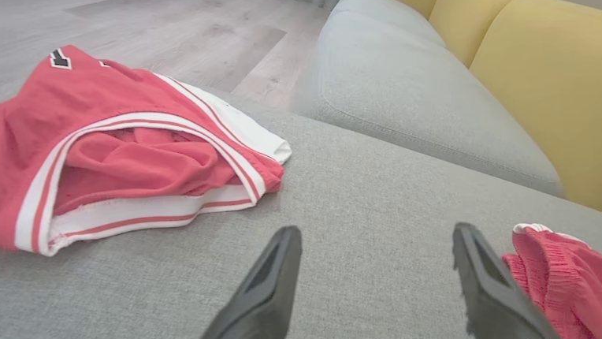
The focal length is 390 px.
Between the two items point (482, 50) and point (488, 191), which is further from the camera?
point (482, 50)

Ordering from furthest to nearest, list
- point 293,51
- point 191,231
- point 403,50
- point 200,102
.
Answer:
point 293,51 > point 403,50 > point 200,102 > point 191,231

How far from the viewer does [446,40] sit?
1.921m

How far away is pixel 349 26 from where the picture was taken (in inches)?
46.60

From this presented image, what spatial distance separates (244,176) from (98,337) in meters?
0.136

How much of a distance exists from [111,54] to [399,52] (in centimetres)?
98.1

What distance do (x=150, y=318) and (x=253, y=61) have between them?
1.612m

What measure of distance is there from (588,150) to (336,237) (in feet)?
2.294

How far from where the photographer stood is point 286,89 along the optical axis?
1.578 m

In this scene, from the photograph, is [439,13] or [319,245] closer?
[319,245]

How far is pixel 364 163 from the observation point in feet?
1.379

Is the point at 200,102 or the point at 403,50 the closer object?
the point at 200,102

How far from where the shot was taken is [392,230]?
0.326 meters

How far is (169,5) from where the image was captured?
81.72 inches

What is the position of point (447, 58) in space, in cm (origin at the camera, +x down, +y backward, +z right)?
(-37.9, -125.1, 49.5)

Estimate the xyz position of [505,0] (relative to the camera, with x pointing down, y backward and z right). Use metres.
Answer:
(-0.691, -1.440, 0.819)

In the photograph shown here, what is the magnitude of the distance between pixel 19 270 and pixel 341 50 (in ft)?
2.669

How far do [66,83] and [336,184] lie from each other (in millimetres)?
222

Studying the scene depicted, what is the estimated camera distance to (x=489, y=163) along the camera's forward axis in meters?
0.673

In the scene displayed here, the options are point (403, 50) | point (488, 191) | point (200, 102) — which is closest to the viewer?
point (200, 102)

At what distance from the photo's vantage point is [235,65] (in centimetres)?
162.8

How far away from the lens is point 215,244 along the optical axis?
0.275 metres

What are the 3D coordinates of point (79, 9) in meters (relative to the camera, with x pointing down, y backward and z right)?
(-0.632, -1.671, -0.866)
